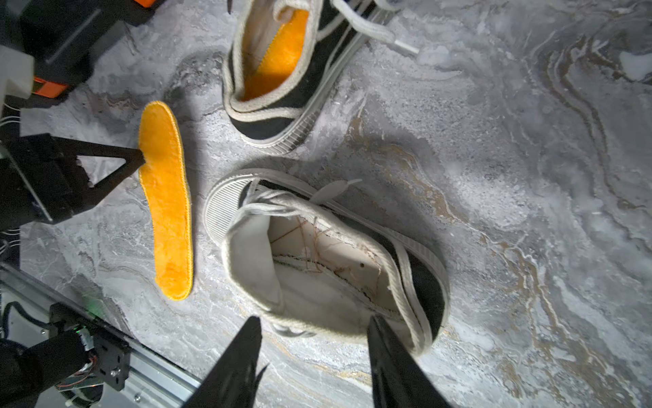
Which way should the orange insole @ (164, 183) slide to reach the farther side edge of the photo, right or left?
Right
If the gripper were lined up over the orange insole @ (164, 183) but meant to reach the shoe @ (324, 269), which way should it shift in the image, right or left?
Right
